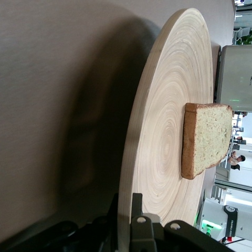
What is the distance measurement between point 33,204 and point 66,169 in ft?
0.09

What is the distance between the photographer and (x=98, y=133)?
0.500 feet

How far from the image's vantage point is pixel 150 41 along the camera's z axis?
21.2 cm

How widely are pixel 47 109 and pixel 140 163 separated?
0.10 meters

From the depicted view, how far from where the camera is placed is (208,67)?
11.50 inches

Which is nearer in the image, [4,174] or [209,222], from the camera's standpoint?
[4,174]

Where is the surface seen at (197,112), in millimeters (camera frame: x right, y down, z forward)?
(100, -19, 279)

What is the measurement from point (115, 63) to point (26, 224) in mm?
121

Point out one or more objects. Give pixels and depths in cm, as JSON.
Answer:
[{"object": "silver toaster", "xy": [244, 78], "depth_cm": 69.5}, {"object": "bread", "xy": [207, 139], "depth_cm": 31.3}, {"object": "round light-wood plate", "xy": [165, 147], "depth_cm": 24.7}]

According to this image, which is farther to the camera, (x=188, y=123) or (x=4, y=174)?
(x=188, y=123)

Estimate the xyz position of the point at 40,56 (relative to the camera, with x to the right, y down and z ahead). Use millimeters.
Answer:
(-43, -35, 104)

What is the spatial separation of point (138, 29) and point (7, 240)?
7.07 inches

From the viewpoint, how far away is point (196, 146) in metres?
0.29

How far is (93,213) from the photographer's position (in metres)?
0.16

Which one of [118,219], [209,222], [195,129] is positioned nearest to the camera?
[118,219]

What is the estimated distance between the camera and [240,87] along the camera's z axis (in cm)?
71.0

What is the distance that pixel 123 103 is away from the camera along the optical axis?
0.582 feet

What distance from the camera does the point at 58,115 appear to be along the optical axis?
4.68 inches
